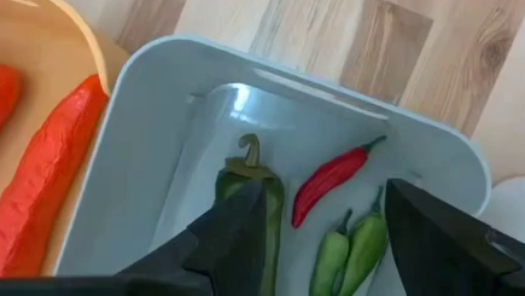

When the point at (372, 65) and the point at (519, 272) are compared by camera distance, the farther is the point at (372, 65).
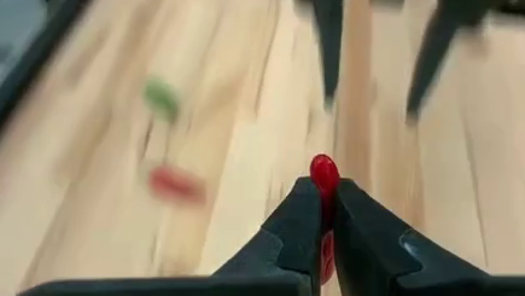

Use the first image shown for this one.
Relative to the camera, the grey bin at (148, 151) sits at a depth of 0.184 meters.
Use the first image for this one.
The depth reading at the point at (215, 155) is 0.223 meters.
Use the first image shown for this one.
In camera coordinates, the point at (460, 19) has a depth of 0.203 meters.
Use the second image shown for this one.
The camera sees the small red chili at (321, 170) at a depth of 0.100 meters.
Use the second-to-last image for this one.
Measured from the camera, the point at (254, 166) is 0.202 meters away.
